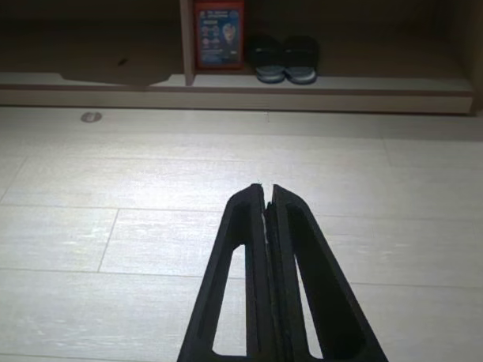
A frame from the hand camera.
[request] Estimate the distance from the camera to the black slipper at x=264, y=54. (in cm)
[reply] 149.9
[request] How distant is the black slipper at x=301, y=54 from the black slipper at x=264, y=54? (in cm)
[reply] 10.9
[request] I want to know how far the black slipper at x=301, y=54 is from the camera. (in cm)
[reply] 150.1
